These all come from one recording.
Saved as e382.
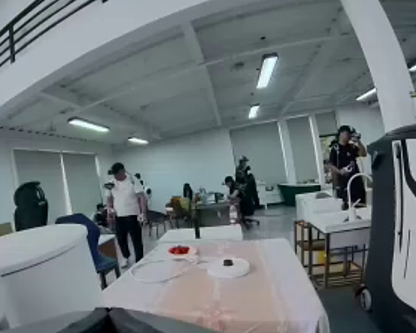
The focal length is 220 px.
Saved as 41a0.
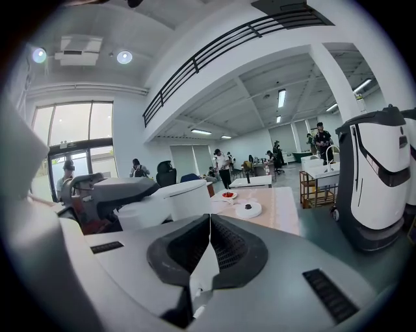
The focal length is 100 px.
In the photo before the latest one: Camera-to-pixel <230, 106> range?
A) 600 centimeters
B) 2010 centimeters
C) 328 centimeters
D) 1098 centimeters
A)
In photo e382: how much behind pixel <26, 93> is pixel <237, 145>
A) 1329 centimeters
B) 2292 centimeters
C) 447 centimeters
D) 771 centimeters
C)
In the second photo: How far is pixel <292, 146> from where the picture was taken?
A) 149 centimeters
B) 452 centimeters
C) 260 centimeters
B)
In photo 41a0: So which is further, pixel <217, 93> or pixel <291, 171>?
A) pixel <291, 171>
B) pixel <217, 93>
A)
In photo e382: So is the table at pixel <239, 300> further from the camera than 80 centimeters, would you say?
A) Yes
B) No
B)
